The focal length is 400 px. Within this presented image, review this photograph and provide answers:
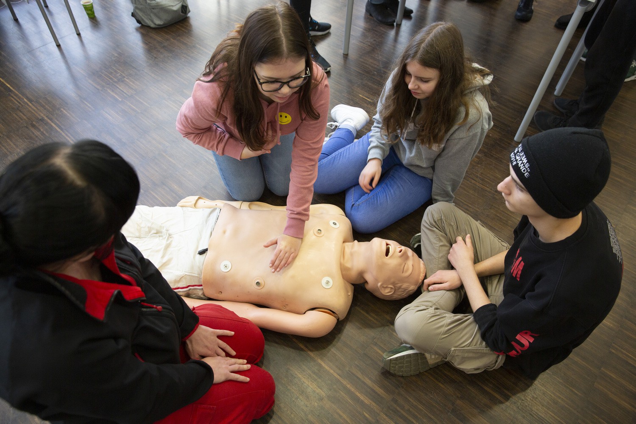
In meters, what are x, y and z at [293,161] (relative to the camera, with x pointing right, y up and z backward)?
(-0.09, 0.19, -1.47)

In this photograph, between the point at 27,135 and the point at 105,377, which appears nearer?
the point at 105,377

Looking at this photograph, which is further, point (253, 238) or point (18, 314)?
point (253, 238)

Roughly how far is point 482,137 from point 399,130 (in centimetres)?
32

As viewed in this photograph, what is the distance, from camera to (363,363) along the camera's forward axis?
1442mm

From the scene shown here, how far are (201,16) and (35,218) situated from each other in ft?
8.65

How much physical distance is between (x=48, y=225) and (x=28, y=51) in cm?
257

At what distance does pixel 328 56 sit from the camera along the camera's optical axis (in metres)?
2.58

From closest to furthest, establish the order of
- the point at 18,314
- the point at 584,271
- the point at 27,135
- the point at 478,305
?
1. the point at 18,314
2. the point at 584,271
3. the point at 478,305
4. the point at 27,135

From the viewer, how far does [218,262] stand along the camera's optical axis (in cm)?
139

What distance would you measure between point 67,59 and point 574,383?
10.1ft

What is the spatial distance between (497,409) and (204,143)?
139 cm

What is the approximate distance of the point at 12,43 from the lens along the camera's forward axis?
2.55 meters

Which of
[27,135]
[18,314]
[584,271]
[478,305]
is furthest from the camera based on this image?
[27,135]

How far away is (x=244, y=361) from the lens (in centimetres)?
120

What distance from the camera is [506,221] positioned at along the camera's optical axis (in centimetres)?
184

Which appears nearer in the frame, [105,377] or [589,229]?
[105,377]

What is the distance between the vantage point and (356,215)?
5.64ft

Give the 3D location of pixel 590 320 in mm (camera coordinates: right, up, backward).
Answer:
(720, -287, -1058)

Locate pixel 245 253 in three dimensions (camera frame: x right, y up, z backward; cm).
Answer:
(-26, -15, -141)

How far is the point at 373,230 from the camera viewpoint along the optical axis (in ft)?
5.70

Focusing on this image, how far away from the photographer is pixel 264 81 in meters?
1.10

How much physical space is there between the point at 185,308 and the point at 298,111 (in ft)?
2.38
